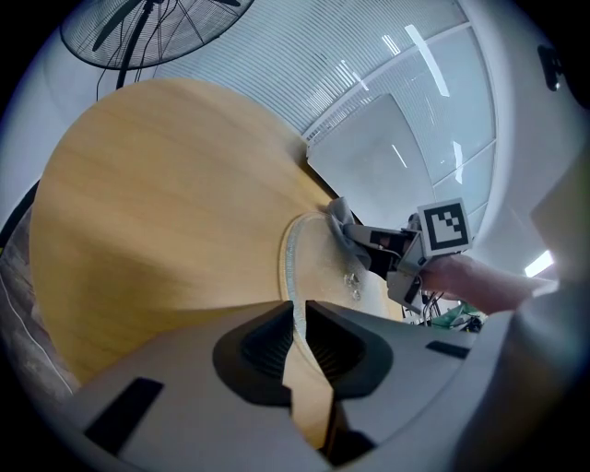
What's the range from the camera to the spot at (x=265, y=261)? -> 0.125 metres
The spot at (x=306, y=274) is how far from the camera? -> 0.154 metres
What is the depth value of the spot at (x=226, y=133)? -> 0.177 metres
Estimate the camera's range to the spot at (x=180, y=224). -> 0.083 metres
